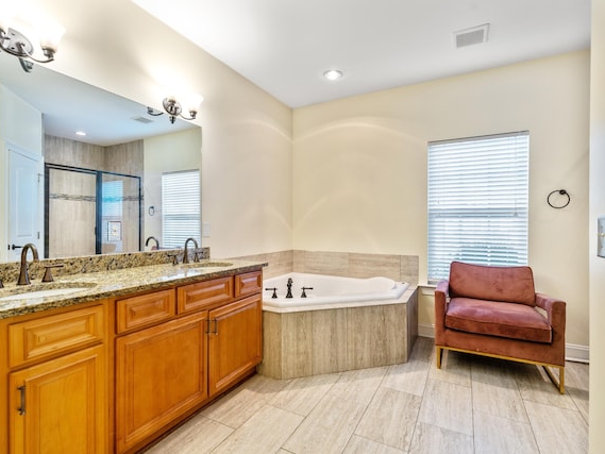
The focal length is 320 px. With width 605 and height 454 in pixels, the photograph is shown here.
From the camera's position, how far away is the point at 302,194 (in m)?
3.95

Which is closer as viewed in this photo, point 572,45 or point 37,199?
point 37,199

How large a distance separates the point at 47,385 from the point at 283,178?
2.98 meters

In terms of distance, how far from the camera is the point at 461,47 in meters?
2.65

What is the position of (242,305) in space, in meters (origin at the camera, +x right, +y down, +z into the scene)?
(-0.43, 0.57, 2.26)

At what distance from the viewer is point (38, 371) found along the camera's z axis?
1.16 m

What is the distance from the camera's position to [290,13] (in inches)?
87.5

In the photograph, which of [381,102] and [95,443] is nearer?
[95,443]

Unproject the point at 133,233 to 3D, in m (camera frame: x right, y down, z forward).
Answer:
(-1.20, 0.05, 2.20)

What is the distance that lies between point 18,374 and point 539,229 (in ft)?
12.0

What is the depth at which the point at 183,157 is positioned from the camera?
8.37 feet

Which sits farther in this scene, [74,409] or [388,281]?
[388,281]

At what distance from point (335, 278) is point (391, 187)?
1.17 m

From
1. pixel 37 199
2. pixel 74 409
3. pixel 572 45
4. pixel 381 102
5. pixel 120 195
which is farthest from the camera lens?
pixel 381 102

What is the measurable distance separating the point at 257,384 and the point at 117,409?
3.60 feet

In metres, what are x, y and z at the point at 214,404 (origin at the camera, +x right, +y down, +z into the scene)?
(-0.58, 1.17, 2.06)

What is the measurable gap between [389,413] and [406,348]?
30.8 inches

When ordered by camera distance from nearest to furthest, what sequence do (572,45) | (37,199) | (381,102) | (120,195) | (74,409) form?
1. (74,409)
2. (37,199)
3. (120,195)
4. (572,45)
5. (381,102)

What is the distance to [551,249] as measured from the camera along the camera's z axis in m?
2.85

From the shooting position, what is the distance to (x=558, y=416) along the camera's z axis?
1972 mm

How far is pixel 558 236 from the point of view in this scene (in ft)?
9.27

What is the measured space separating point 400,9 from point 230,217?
212 centimetres

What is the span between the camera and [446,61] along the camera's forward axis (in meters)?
2.87
